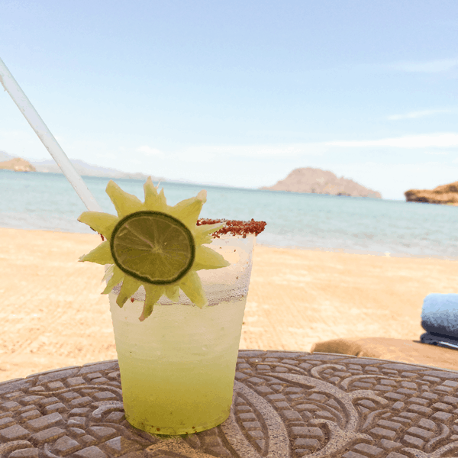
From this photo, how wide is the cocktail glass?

approximately 8.1 centimetres

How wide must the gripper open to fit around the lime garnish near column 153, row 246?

approximately 7.7 centimetres

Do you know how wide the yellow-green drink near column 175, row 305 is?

approximately 7.8 centimetres

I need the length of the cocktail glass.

approximately 12.6 centimetres

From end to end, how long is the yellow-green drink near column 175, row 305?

approximately 14.7 centimetres

